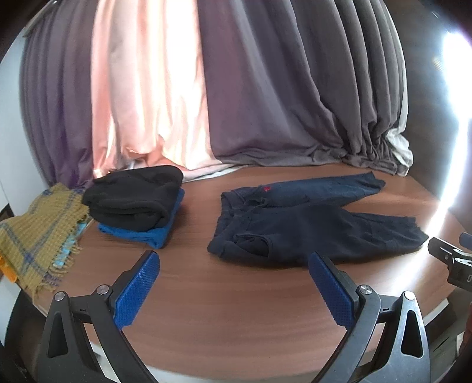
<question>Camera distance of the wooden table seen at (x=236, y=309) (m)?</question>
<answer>0.232 metres.</answer>
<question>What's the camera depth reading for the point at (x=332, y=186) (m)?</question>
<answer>0.461 metres.</answer>
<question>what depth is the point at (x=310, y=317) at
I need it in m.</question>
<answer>0.203 metres.</answer>
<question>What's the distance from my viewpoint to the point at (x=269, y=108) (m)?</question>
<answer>0.488 metres.</answer>
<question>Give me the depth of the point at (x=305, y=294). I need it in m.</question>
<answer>0.235 metres.</answer>
